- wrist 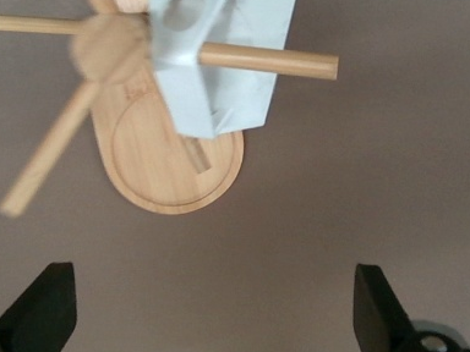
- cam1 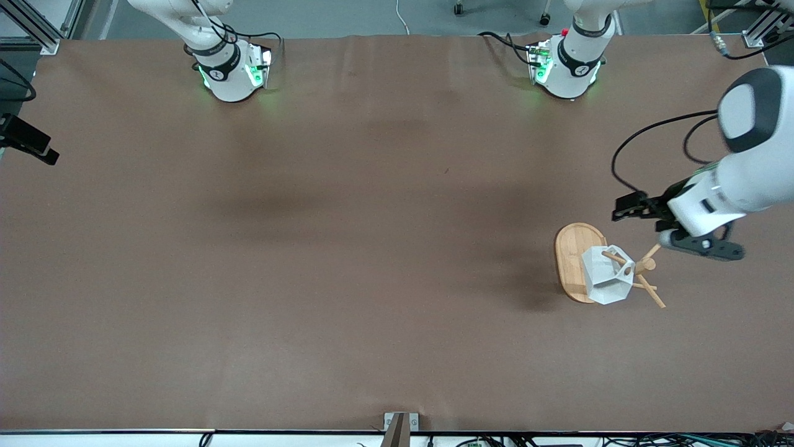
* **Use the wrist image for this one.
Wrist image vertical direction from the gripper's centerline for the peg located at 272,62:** Up.
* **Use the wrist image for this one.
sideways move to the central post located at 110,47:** 4 centimetres left.
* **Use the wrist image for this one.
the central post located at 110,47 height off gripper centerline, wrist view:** 9 centimetres up.
